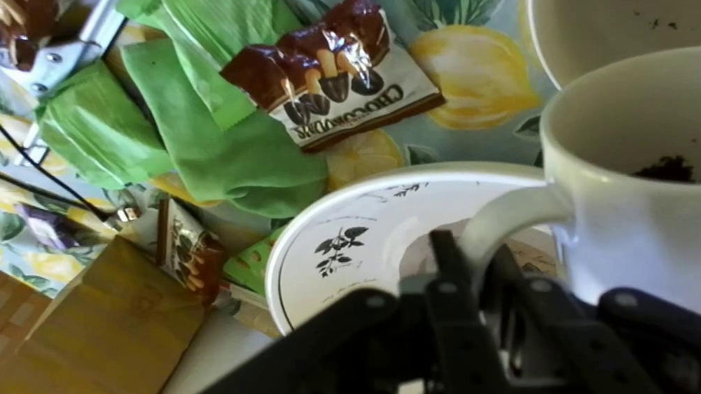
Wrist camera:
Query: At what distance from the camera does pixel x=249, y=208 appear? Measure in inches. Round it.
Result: roughly 16 inches
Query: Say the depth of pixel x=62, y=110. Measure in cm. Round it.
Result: roughly 37 centimetres
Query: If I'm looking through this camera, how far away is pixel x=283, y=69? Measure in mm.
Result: roughly 302 millimetres
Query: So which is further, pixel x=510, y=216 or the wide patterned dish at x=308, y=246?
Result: the wide patterned dish at x=308, y=246
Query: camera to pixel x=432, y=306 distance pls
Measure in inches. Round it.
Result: roughly 4 inches
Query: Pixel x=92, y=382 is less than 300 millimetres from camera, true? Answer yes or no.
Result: no
